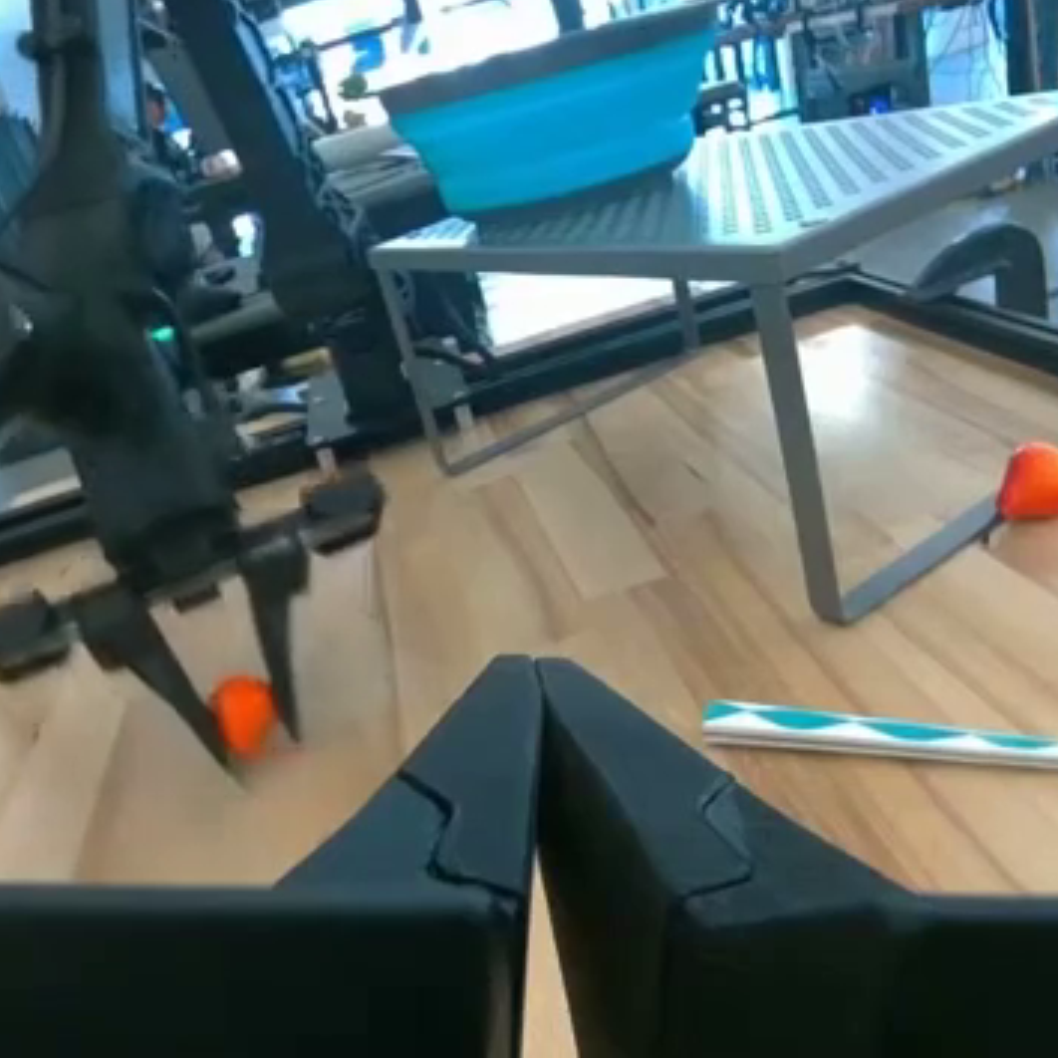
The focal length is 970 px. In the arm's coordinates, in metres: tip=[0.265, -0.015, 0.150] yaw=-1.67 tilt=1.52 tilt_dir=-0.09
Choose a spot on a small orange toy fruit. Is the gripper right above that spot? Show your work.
Small orange toy fruit: pixel (1038, 494)
Where the gripper would land: below the picture
Offset right in the picture ≈ 0.202 m
Offset up in the picture ≈ 0.282 m
Picture right, in the arm's axes = (cos(yaw), sin(yaw)) = (cos(-1.67), sin(-1.67)) = (-0.099, -0.995)
Picture up, in the arm's axes = (-sin(yaw), cos(yaw)) = (0.995, -0.099)
Move = offset right × picture right + offset up × picture up = 0.202 × (-0.099, -0.995) + 0.282 × (0.995, -0.099) = (0.261, -0.229) m
Target = tip + move = (0.265, -0.015) + (0.261, -0.229) = (0.526, -0.244) m
Distance to move = √(0.261² + (-0.229)²) = 0.347 m
Lined up (within 0.02 m)? 0.347 ≥ 0.02, so no
